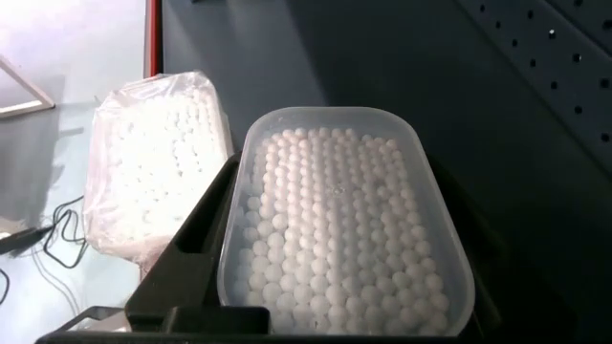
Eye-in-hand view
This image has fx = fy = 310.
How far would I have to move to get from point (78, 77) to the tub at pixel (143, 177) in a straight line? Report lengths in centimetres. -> The Euclidean distance from point (78, 77) to the tub at pixel (143, 177) measures 175.4 centimetres.
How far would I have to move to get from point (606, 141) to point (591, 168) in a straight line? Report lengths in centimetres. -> The Euclidean distance from point (606, 141) to point (591, 168) measures 1.9 centimetres.
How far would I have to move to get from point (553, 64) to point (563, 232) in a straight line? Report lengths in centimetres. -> The Euclidean distance from point (553, 64) to point (563, 232) measures 12.2 centimetres.
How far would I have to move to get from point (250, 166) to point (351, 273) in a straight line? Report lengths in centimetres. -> The Euclidean distance from point (250, 166) to point (351, 273) measures 4.9 centimetres.
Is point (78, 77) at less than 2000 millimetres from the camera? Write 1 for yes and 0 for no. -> 1
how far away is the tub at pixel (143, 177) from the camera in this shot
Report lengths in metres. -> From where the picture was taken, the tub at pixel (143, 177) is about 0.139 metres away.
